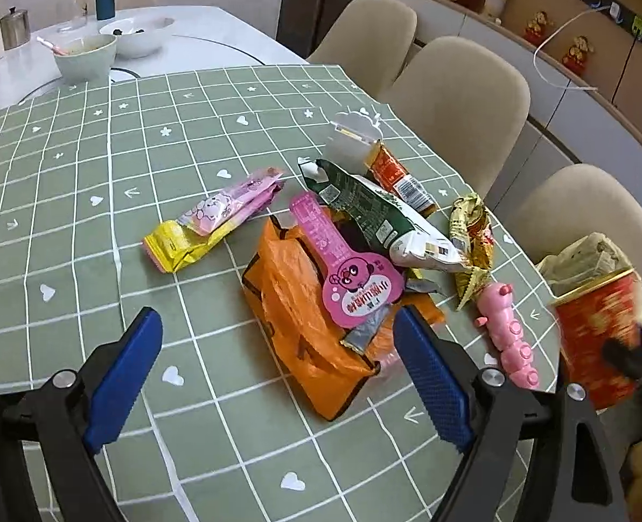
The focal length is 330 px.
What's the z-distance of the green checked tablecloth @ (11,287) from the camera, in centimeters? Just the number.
18.8

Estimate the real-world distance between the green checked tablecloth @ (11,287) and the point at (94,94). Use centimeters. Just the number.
33.9

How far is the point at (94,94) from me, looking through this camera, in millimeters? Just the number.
365

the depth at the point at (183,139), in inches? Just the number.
13.6

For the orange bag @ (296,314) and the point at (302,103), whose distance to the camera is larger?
point at (302,103)

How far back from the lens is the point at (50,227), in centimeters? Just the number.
23.2

